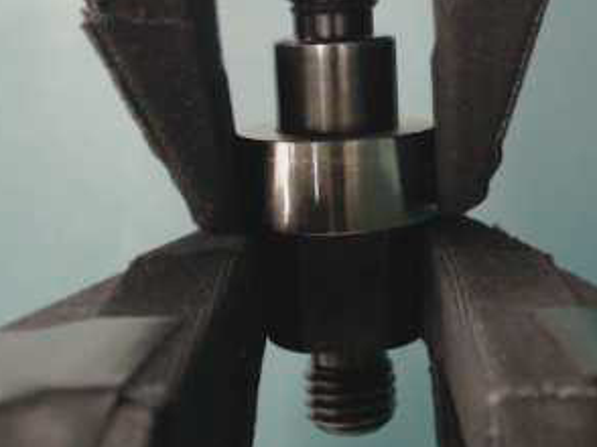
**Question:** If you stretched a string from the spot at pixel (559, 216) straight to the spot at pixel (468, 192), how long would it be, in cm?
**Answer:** ~9.6 cm

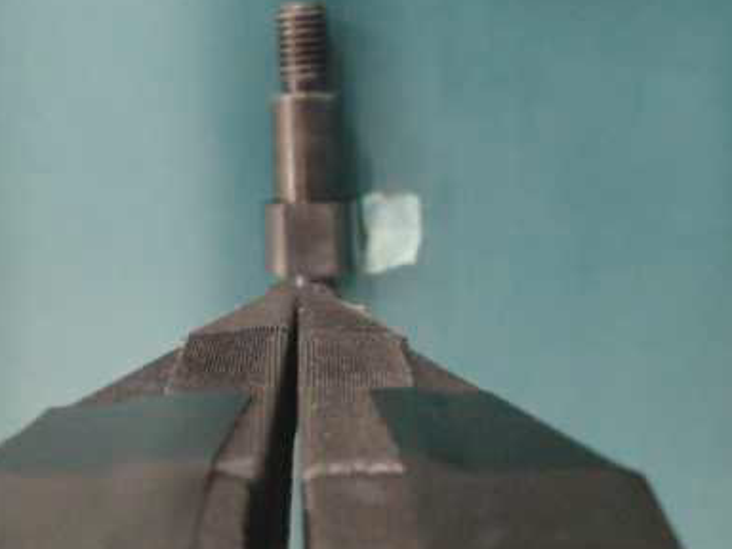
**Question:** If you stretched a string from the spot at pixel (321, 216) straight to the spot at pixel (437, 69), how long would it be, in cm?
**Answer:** ~3.9 cm

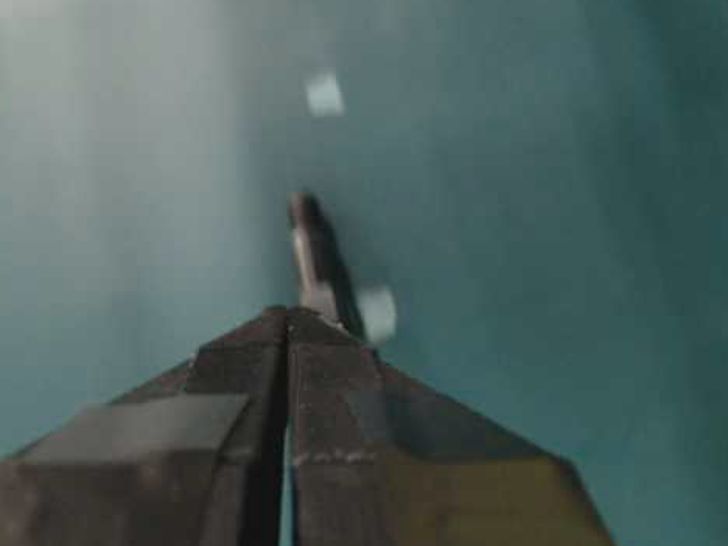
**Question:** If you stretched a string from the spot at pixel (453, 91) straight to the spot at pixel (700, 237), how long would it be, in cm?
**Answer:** ~10.0 cm

